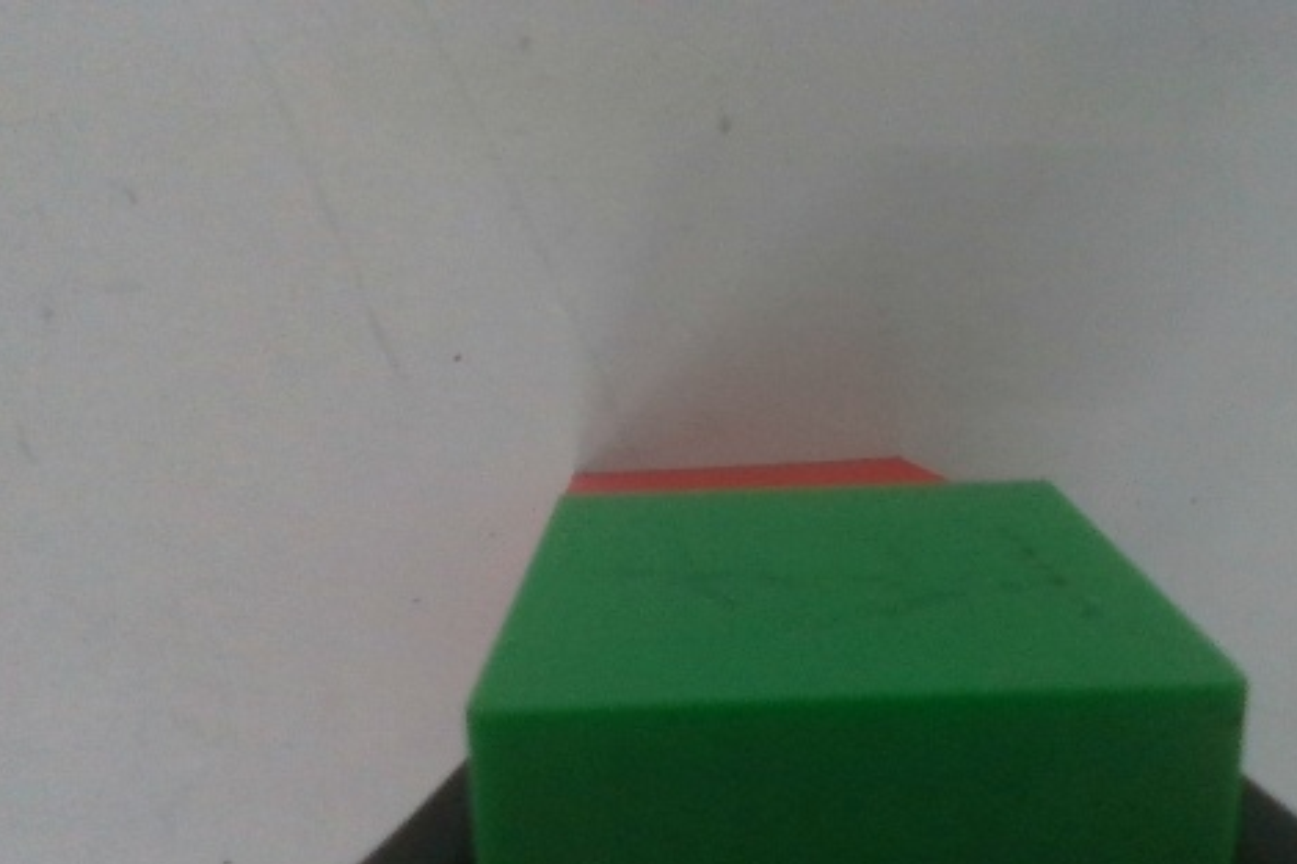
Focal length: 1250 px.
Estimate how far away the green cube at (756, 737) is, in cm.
9.4
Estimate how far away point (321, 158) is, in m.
0.17
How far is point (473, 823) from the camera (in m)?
0.09
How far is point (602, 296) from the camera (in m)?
0.18
